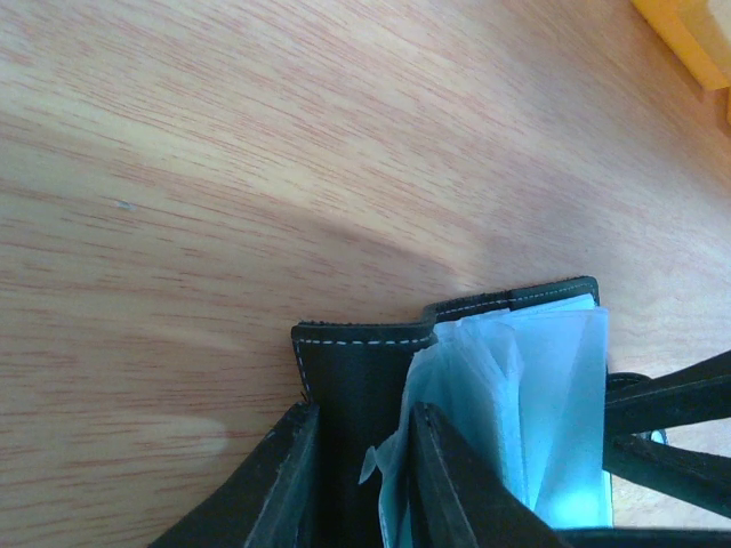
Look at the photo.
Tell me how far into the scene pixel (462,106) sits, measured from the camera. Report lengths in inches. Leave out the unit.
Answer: 5.3
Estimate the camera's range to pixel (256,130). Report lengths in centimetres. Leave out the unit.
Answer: 9.6
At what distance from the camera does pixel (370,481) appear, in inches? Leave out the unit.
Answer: 3.4
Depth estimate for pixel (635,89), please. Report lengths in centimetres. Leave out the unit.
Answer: 20.9
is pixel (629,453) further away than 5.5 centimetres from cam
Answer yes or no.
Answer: Yes.
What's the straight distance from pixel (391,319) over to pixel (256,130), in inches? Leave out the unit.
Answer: 2.2
